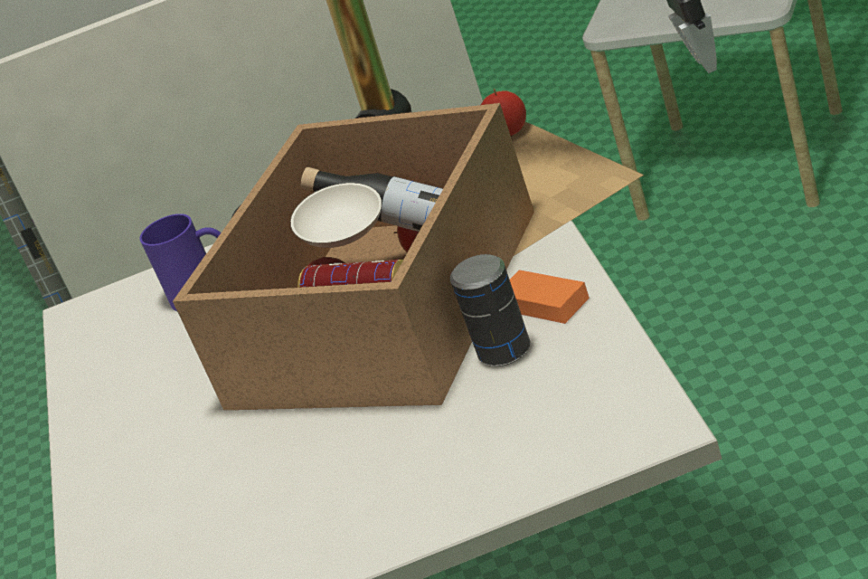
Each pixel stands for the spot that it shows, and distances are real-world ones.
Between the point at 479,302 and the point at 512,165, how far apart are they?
1.042ft

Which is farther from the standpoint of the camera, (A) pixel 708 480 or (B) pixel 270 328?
(A) pixel 708 480

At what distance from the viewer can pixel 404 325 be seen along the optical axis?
191.4 centimetres

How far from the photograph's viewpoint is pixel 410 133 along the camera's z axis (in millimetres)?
2237

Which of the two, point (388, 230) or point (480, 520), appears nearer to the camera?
point (480, 520)

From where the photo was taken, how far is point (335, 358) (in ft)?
6.503

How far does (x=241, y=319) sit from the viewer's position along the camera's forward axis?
199.3cm

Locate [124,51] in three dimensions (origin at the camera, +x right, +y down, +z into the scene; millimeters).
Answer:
(-482, -371, 2627)

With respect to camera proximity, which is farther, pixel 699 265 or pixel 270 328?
pixel 699 265

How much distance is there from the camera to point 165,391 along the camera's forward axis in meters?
2.177

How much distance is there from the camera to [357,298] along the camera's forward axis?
1.912 meters

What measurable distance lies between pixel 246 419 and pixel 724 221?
1.840 metres

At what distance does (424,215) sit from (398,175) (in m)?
0.168

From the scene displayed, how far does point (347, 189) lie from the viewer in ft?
7.079

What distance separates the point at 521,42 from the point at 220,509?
297.0 centimetres

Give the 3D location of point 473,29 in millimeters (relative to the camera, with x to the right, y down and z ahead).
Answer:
(114, -750, 4875)

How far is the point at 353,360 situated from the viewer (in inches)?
77.76
